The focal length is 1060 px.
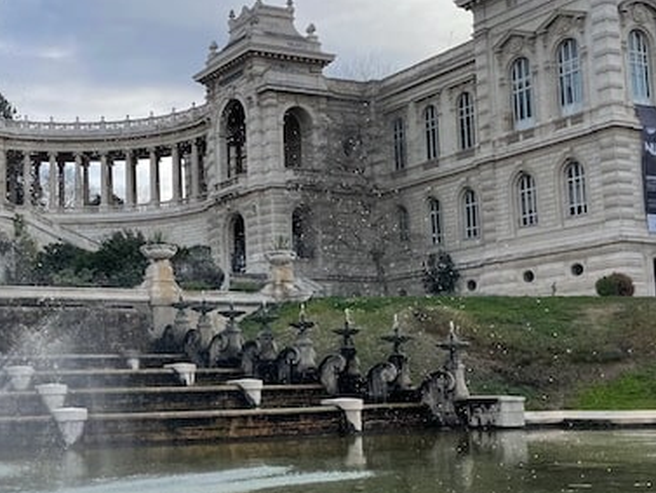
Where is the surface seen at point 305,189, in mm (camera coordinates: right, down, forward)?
(-1371, -3350, 62323)

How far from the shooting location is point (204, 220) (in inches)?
2792

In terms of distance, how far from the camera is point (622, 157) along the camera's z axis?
1903 inches

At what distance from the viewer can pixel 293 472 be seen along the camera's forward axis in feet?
47.8

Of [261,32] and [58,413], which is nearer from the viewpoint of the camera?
[58,413]

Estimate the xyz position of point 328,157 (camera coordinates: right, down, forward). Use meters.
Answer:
(-0.06, -5.36, 64.70)

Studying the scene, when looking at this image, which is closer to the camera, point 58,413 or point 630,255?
point 58,413

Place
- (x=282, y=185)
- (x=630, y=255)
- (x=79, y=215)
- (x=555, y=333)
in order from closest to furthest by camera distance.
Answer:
(x=555, y=333)
(x=630, y=255)
(x=282, y=185)
(x=79, y=215)

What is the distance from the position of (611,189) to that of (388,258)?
61.5 feet

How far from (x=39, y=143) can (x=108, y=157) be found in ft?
17.3

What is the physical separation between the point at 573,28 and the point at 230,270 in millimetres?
24611

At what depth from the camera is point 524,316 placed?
3484 centimetres

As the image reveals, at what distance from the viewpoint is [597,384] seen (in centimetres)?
2933

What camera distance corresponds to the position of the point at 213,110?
67.2 metres

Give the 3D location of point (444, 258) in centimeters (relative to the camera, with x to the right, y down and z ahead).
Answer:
(615, 66, 5816)

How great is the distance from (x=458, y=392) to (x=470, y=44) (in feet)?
132

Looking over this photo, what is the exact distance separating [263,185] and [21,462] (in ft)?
149

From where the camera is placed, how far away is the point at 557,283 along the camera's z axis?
5036 centimetres

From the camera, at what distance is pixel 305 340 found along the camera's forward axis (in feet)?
80.5

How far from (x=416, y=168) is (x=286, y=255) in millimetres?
24499

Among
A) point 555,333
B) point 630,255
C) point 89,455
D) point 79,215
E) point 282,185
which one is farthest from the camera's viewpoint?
point 79,215

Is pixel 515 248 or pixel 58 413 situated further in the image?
pixel 515 248

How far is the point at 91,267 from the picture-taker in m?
54.3
